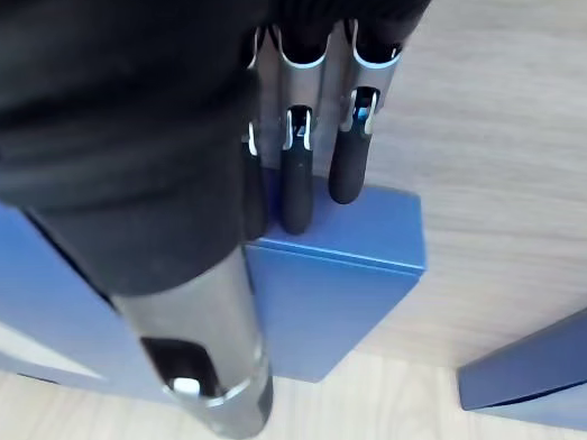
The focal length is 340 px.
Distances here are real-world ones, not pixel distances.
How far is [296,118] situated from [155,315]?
72 millimetres

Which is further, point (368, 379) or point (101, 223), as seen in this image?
point (368, 379)

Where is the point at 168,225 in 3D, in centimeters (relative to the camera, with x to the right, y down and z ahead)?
(-2.6, 0.1, 6.9)

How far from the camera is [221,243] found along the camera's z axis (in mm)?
82

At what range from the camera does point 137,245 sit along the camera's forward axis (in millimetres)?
69

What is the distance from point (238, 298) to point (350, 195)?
0.178 ft

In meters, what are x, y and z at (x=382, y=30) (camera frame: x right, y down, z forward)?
(0.020, -0.042, 0.079)

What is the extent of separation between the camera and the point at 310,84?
0.330ft

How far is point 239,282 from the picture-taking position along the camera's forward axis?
0.094 meters

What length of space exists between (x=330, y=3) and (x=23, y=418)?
38.5cm

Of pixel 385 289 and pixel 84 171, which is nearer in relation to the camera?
pixel 84 171

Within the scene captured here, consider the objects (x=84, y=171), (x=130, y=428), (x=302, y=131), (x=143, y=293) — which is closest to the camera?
(x=84, y=171)

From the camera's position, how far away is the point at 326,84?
0.112m

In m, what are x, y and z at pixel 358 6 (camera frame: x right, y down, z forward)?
(0.012, -0.040, 0.065)

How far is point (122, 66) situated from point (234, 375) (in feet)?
0.328

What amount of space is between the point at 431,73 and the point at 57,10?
0.092 m

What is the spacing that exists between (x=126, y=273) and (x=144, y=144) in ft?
0.112

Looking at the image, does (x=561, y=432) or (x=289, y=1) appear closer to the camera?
(x=289, y=1)

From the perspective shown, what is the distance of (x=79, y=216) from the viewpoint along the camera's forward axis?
0.196ft

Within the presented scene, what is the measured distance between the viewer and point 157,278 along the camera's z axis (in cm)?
7.7

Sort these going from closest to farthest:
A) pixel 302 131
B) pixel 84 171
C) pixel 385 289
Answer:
pixel 84 171 < pixel 302 131 < pixel 385 289

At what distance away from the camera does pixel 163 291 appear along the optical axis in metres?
0.079

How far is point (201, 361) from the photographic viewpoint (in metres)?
0.101
